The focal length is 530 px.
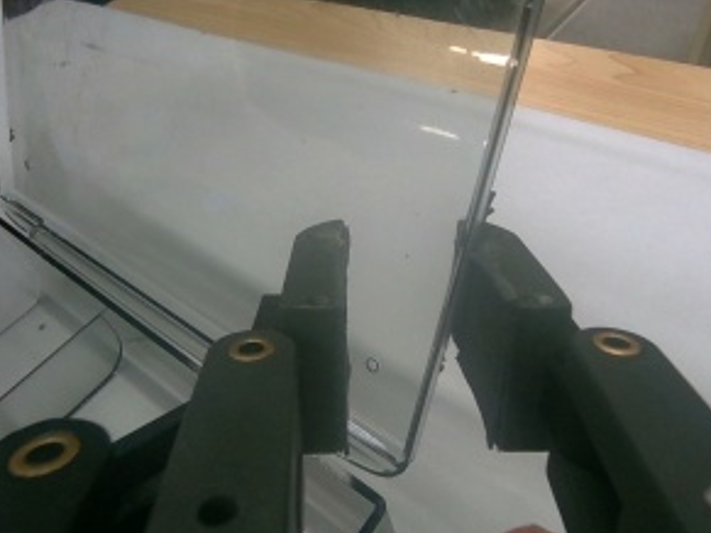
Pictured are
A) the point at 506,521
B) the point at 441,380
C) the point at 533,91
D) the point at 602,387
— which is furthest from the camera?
the point at 533,91

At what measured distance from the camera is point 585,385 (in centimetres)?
6.8

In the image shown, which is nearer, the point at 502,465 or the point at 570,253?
the point at 502,465

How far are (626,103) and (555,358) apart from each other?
250mm

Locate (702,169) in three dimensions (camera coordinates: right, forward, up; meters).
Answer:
(0.138, 0.208, 0.038)

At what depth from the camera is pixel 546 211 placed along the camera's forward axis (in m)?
0.208

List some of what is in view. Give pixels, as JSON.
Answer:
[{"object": "lid", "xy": [213, 162]}]

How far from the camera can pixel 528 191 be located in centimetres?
21.7

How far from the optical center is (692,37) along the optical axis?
1437 mm

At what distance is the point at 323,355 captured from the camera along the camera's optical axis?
0.078 m

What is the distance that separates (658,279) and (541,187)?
0.060 m

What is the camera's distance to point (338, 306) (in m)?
0.077

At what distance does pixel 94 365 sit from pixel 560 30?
1720mm

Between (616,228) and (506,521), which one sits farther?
(616,228)

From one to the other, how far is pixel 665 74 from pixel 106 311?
11.85 inches

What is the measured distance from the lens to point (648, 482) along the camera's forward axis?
52mm

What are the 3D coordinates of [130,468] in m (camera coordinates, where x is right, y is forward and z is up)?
(-0.027, 0.064, -0.025)

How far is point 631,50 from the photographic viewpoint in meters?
1.448
